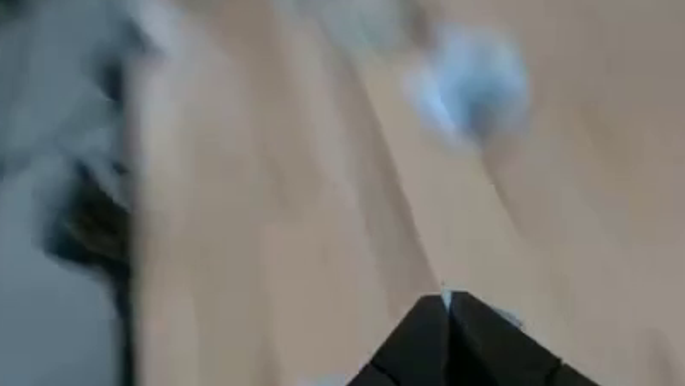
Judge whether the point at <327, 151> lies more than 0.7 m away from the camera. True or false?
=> false
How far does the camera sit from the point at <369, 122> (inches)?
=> about 13.1 in
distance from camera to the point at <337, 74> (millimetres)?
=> about 365 mm
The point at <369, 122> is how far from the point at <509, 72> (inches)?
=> about 3.4 in
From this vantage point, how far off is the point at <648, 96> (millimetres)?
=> about 248 mm
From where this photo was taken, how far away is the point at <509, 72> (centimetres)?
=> about 29.1 cm
